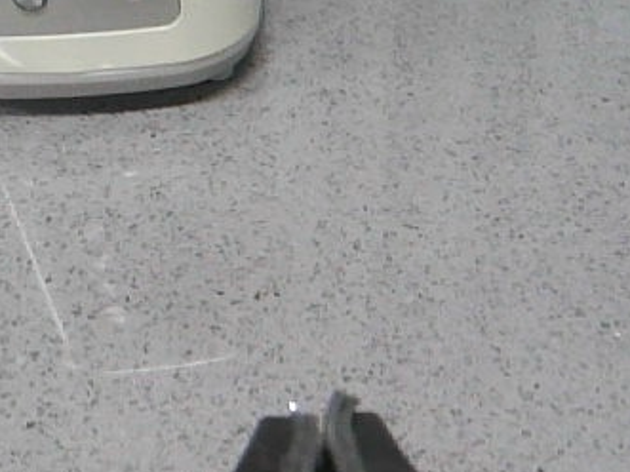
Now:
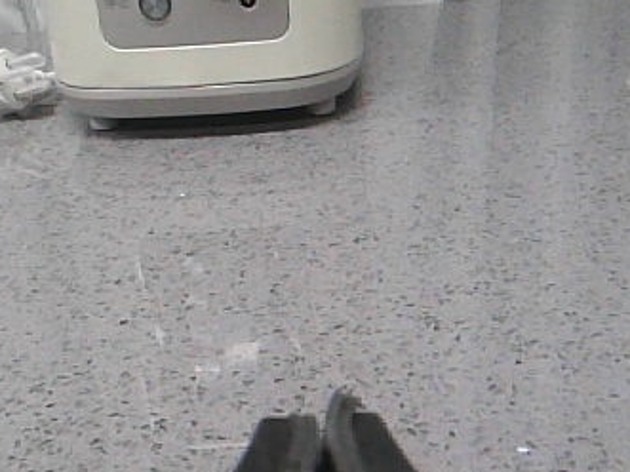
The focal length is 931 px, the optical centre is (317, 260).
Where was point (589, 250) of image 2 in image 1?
[478, 318]
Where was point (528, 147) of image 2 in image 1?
[429, 144]
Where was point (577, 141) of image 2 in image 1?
[478, 136]
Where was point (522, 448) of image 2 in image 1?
out of view
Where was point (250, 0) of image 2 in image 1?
out of view
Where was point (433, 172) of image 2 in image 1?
[333, 185]
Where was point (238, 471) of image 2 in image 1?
on the gripper
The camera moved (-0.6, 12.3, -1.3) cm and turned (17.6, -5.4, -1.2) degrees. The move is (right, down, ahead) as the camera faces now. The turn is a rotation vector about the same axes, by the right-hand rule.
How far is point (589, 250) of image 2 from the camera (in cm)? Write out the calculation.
Match in image 1: (478, 318)
Lens distortion: small
With the camera's turn undone = (478, 318) rotated by (-17.6, 5.4, 1.2) degrees = (581, 630)
Disparity in y = 630 - 250 = 380 px
Pixels from centre = 630 - 260 = 370 px
Depth = (focal length × move down - pixels from centre × move ahead) / disparity = (931 × 12.3 - 370 × (-1.3)) / 380 = (11451.3 - (-481)) / 380 = 11932.3 / 380 = 31.4 cm
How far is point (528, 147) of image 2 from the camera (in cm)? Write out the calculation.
Match in image 1: (429, 144)
Lens distortion: small
With the camera's turn undone = (429, 144) rotated by (-17.6, 5.4, 1.2) degrees = (521, 437)
Disparity in y = 437 - 147 = 290 px
Pixels from centre = 437 - 260 = 177 px
Depth = (focal length × move down - pixels from centre × move ahead) / disparity = (931 × 12.3 - 177 × (-1.3)) / 290 = (11451.3 - (-230.1)) / 290 = 11681.4 / 290 = 40.3 cm
